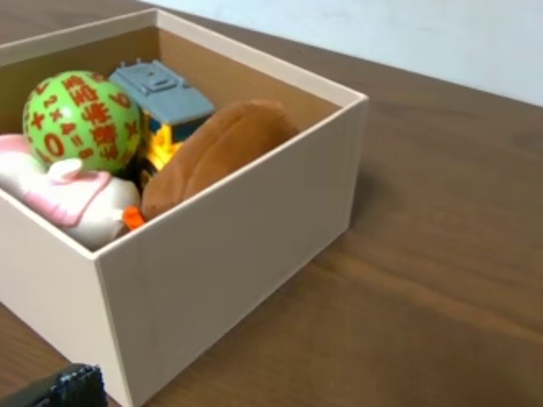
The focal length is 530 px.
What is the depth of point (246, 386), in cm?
26.9
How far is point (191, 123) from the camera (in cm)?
34.0
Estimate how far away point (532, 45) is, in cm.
55.0
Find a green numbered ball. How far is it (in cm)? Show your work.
Position in the image: (81, 112)
Opposite edges: (78, 156), (88, 73)
Apparent size = sqrt((88 - 78)**2 + (156 - 73)**2) = 84 px
Physical size ~ 4.9 cm
Depth = focal length * physical size / apparent size = 530 * 4.9 / 84 = 30.9 cm
